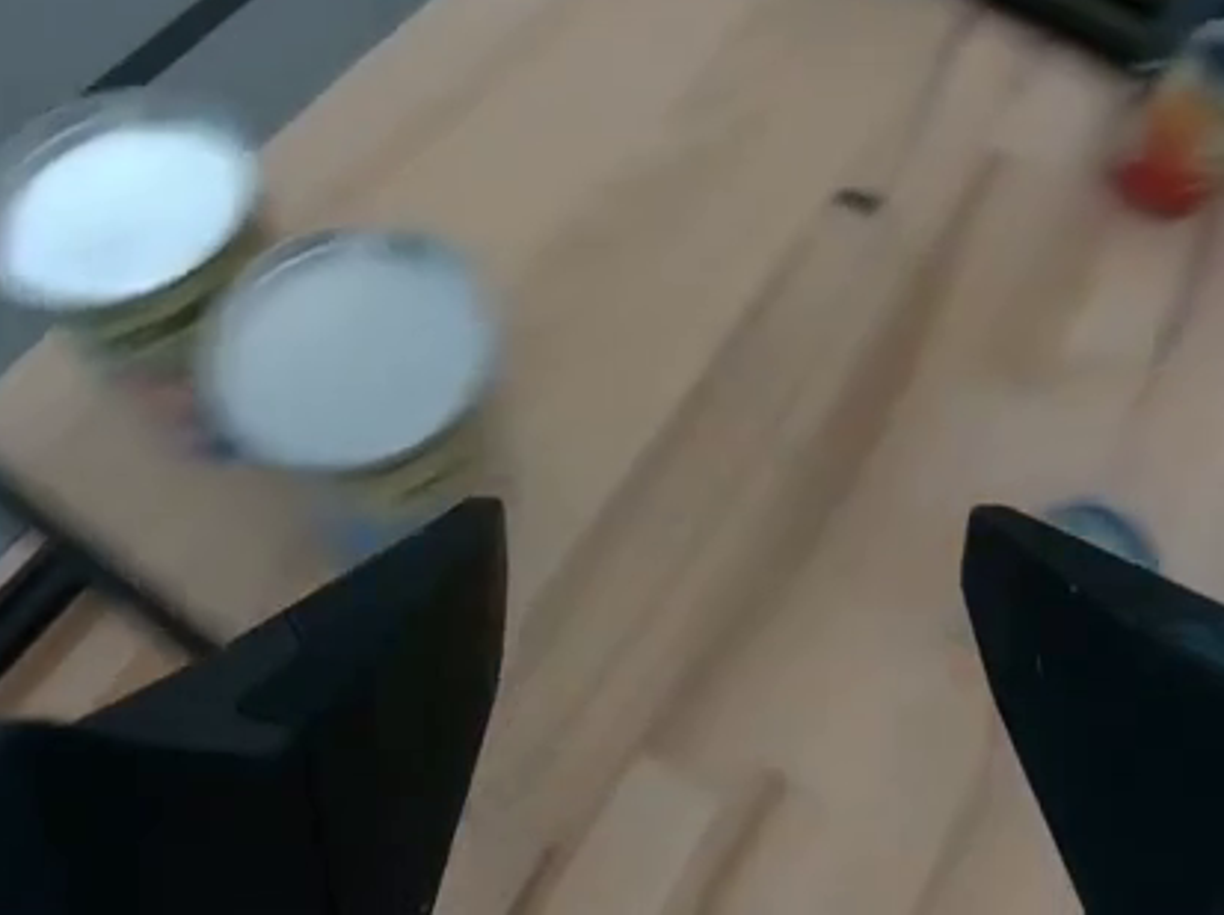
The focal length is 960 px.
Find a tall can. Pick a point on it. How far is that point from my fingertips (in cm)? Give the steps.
Where the fingertips would meet: at (755, 558), depth ≈ 11.0 cm
Tall can: at (348, 350), depth ≈ 23.5 cm
Ahead = object depth - fingertip depth = 23.5 - 11.0 = 12.5 cm
Right of the fingertips ≈ -8.8 cm
Down from the fingertips ≈ -2.9 cm
Total distance = √(ahead² + right² + down²) = √(12.5² + (-8.8)² + (-2.9)²) = 15.6 cm
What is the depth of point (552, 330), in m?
0.349
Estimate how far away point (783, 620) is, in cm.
46.0
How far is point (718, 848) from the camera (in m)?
0.413
